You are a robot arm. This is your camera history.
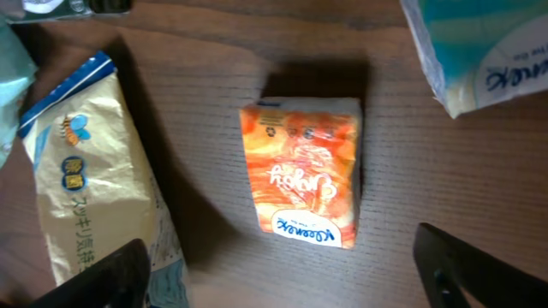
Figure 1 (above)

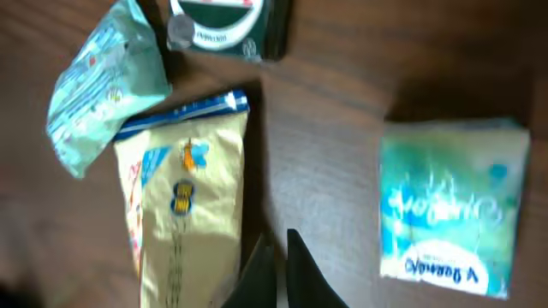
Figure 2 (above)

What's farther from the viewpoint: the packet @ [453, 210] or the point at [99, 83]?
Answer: point at [99, 83]
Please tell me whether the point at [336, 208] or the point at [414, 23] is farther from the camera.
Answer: point at [336, 208]
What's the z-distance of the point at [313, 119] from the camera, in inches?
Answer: 6.3
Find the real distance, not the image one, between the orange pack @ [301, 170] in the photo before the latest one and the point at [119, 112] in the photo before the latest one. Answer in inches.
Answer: 4.3
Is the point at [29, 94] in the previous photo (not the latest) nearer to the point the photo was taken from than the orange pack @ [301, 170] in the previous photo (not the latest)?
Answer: no
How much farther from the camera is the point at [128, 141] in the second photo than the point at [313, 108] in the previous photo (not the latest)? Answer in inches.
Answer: 3.6
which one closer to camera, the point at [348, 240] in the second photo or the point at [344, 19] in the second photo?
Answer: point at [344, 19] in the second photo
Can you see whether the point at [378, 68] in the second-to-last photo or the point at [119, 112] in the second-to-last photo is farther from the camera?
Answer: point at [119, 112] in the second-to-last photo
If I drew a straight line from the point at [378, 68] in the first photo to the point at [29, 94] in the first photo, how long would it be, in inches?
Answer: 9.4
